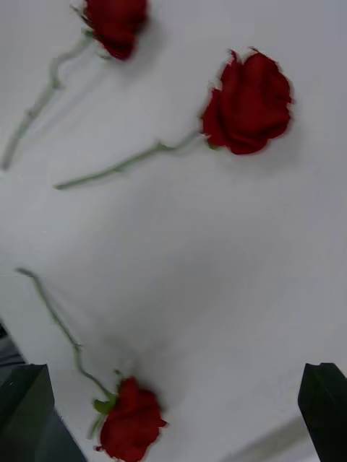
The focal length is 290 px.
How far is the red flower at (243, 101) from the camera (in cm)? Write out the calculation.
Actual span ~ 7.4 cm
Opposite edges: (212, 89), (290, 119)
Span in the image = sqrt((290 - 212)**2 + (119 - 89)**2) = 84 px
Distance from the camera = focal length * actual span / span in the image = 290 * 7.4 / 84 = 25.5 cm
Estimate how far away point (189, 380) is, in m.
0.342
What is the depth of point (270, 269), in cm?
29.9
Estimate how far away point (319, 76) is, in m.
0.272
